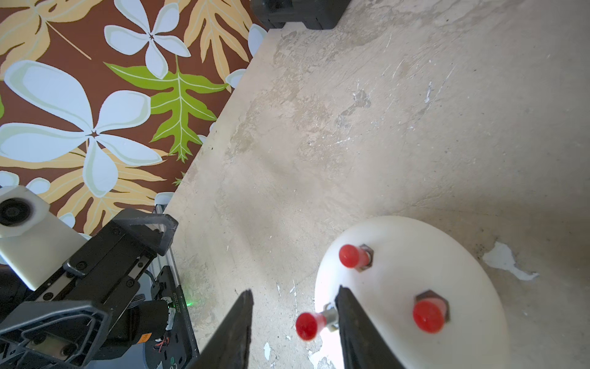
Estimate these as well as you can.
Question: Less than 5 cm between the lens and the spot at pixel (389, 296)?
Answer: No.

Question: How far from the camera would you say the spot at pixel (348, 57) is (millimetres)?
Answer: About 330 mm.

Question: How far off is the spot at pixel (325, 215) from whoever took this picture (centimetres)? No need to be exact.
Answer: About 28 cm.

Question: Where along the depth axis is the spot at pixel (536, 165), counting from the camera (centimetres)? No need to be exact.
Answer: About 17 cm.

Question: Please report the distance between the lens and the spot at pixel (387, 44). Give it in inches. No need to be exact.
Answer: About 12 in.

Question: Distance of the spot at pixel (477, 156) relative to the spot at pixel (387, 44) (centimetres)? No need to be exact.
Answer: About 19 cm.

